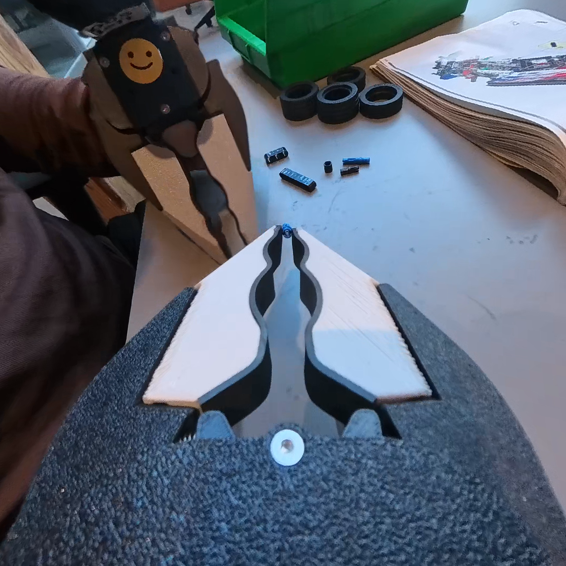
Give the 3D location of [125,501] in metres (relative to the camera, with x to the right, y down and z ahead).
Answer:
(-0.024, 0.033, 0.048)

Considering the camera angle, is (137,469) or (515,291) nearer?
(137,469)

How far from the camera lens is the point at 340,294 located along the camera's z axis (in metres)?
0.09

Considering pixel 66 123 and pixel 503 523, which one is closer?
pixel 503 523

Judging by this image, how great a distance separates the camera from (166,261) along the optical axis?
0.25 metres

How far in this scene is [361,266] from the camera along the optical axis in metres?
0.20

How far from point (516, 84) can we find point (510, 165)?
74 millimetres

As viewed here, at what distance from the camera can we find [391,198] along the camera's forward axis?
0.23 m

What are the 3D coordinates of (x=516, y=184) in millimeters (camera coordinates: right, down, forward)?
(171, -73, 205)

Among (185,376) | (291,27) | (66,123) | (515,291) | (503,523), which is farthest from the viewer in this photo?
(291,27)

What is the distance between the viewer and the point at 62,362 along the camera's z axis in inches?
9.76

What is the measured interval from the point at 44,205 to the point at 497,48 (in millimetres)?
660

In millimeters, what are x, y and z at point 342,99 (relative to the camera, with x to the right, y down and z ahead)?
(59, -183, 273)

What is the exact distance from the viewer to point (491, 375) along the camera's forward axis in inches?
5.98

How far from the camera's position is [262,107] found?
0.34 meters

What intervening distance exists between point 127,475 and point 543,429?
0.17m

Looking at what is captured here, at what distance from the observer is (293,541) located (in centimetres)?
4.4

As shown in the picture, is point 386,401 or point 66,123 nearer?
point 386,401

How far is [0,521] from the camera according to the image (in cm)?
20.2

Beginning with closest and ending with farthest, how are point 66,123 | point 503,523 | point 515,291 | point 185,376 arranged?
point 503,523 < point 185,376 < point 515,291 < point 66,123

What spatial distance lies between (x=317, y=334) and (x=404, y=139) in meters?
0.25

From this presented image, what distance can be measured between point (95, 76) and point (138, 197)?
930 mm

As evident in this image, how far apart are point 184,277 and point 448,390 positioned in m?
0.20
